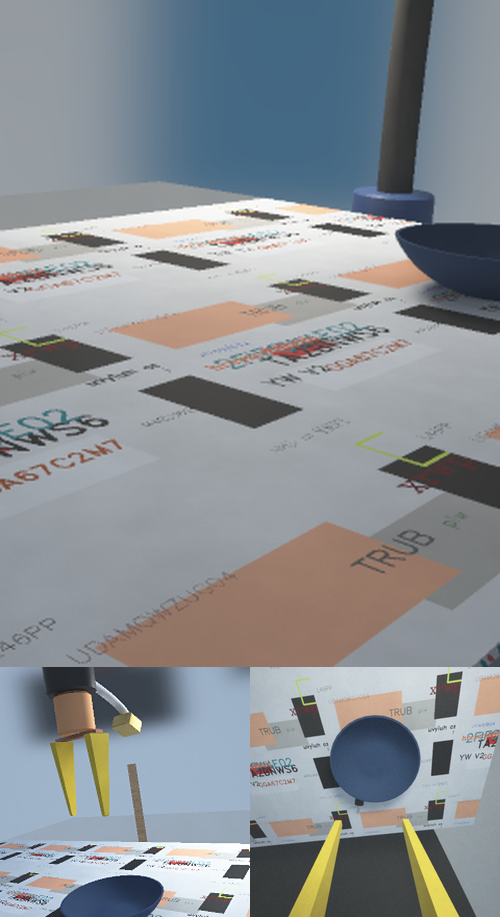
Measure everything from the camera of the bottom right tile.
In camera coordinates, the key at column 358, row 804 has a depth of 0.356 m.
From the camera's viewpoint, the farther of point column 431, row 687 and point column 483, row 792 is point column 483, row 792.
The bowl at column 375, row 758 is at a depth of 0.299 m.
